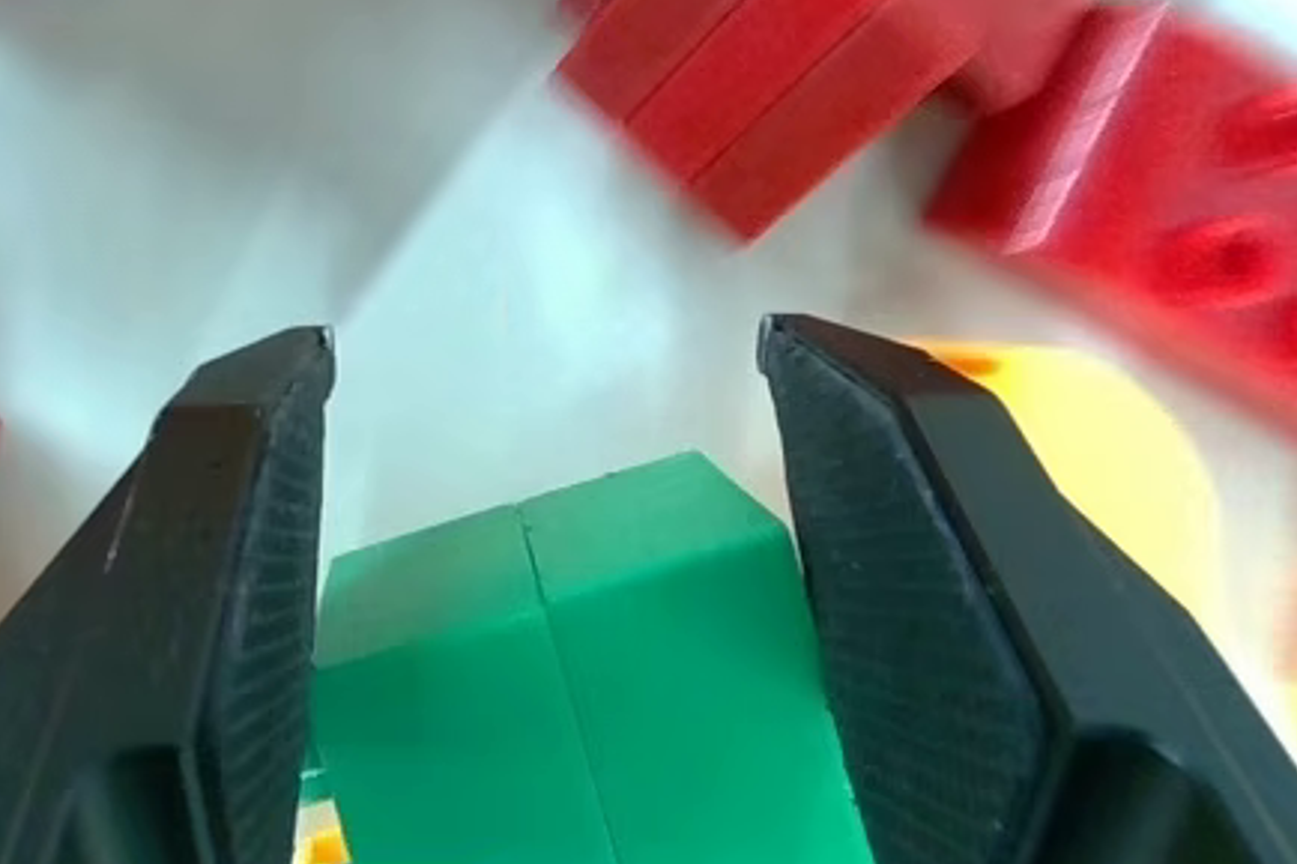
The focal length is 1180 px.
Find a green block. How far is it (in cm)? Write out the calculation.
Location: (670, 575)
Edges: (588, 746), (820, 679)
Size in pixels = sqrt((820 - 588)**2 + (746 - 679)**2) = 241 px
Physical size ~ 1.8 cm
Distance = focal length * physical size / size in pixels = 1180 * 1.8 / 241 = 8.8 cm
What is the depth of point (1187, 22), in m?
0.118
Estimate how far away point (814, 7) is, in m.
0.107
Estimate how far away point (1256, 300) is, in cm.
11.8
